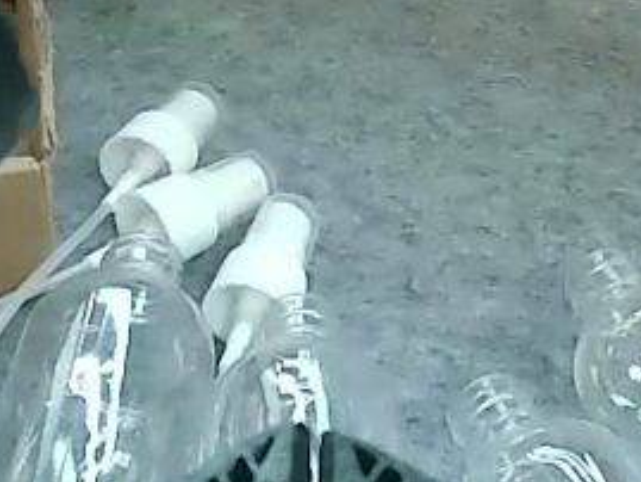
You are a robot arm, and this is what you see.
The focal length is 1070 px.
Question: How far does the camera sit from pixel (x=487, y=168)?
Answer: ~332 millimetres

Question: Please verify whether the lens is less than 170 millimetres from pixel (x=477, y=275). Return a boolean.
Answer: false

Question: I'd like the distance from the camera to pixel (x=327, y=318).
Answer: ~277 millimetres

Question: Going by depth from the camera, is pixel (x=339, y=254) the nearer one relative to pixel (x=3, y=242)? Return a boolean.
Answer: false

